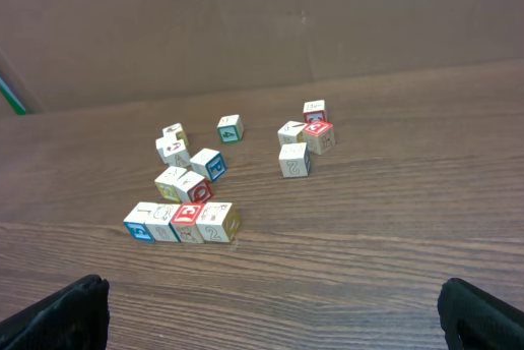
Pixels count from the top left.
Give the horizontal offset in the image from the fingertips to the cow cube located at (218, 220).
Left: 64 millimetres.
left shift needed to align gripper with the red-faced cube located at (318, 130)? Answer yes or no.
No.
how far is the red-faced cube located at (318, 130) in front of gripper along the direction its pointing
Approx. 328 millimetres.
How much does the wrist need to advance for the fingertips to be even with the cow cube located at (218, 220)?
Approx. 203 millimetres.
